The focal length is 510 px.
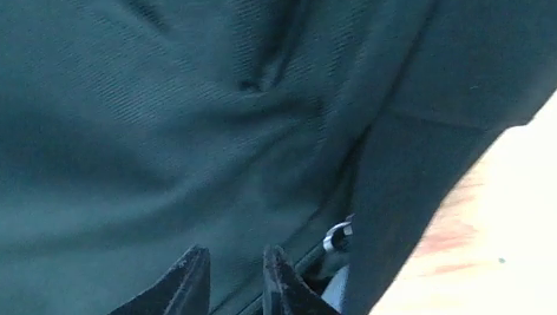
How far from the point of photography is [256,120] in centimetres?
17.9

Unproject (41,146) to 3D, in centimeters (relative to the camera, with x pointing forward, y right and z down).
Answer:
(19.0, -9.1, -0.4)

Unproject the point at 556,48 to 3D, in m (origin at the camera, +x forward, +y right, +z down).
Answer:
(0.186, 0.098, -0.038)

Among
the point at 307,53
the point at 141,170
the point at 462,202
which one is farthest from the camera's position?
the point at 462,202

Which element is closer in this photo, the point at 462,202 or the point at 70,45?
the point at 70,45

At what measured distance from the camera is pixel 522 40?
18.2cm

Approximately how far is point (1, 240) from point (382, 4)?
0.545ft

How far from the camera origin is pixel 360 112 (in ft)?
0.608

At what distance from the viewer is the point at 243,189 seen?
19.6 cm

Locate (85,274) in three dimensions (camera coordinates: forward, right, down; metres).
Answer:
(0.205, -0.080, 0.049)

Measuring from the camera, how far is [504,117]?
0.201 m

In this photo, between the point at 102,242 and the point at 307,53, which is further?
the point at 102,242

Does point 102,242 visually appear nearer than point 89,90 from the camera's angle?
No

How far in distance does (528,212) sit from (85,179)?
0.187m

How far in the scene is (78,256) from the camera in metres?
0.202

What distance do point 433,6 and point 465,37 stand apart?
0.018m

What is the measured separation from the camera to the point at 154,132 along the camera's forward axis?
181 millimetres

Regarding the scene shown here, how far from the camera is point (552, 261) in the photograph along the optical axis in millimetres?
227

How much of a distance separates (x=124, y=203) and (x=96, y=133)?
0.029 meters

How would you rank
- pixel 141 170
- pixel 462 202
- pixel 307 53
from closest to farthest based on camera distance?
pixel 307 53 → pixel 141 170 → pixel 462 202

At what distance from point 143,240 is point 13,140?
0.205 ft

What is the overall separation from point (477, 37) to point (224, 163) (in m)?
0.098

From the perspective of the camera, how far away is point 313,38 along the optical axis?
0.539 ft
